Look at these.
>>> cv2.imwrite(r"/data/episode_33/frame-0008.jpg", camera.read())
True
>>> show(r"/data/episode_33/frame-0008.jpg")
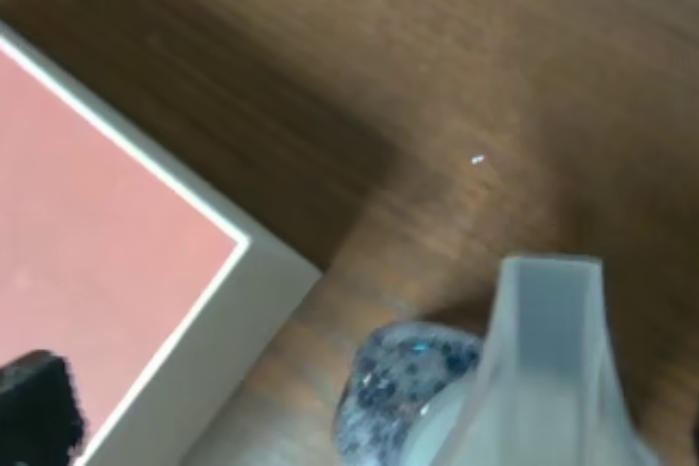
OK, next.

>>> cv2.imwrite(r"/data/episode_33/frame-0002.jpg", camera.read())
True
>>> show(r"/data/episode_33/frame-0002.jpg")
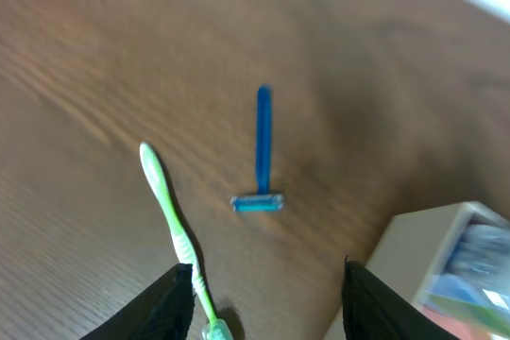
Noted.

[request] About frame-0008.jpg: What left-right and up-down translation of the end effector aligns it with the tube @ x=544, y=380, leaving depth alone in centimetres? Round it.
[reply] 2 centimeters to the right and 1 centimeter up.
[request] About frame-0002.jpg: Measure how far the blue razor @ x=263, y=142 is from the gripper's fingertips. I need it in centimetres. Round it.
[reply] 19 centimeters.
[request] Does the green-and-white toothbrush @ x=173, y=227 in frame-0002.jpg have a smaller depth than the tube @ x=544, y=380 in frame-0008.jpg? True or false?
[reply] False.
